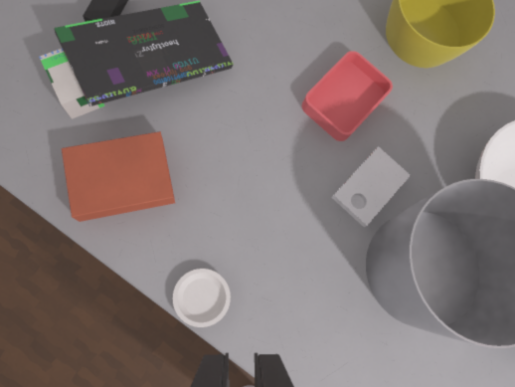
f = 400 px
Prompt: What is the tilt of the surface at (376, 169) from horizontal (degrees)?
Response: Approximately 0 degrees

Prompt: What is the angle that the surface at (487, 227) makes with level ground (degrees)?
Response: Approximately 86 degrees

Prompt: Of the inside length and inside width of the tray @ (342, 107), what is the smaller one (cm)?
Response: Approximately 6 cm

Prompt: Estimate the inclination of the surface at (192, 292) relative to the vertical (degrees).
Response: Approximately 90 degrees

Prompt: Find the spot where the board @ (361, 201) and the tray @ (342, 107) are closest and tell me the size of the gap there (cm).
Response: Approximately 3 cm

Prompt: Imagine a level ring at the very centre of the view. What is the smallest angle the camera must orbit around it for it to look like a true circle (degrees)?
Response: Approximately 16 degrees

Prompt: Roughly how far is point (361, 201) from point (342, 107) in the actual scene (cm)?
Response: Approximately 11 cm

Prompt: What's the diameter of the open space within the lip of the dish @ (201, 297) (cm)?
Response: Approximately 5 cm

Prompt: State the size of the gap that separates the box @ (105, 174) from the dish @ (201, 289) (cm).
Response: Approximately 7 cm

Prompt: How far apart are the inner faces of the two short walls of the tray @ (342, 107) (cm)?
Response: Approximately 8 cm

